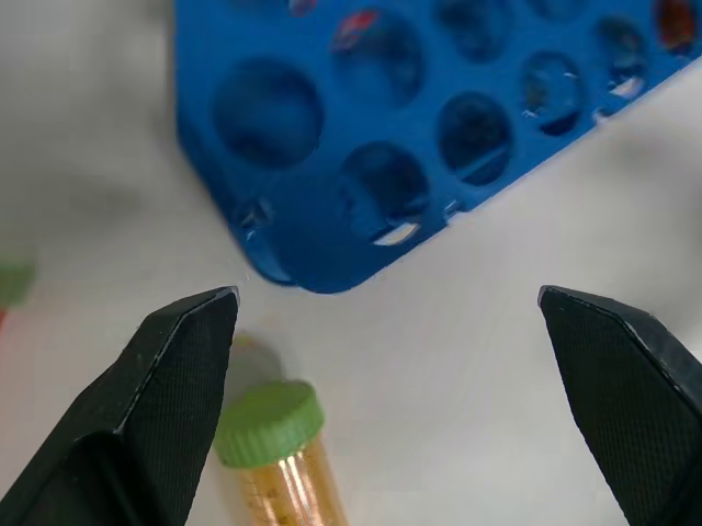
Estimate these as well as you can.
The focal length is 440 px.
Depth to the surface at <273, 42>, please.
11.7 centimetres
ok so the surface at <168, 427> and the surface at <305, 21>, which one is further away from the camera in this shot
The surface at <305, 21>
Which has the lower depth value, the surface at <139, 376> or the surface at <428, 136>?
The surface at <139, 376>
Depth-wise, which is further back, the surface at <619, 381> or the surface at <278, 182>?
The surface at <278, 182>
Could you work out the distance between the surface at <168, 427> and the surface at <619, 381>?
7.4 centimetres
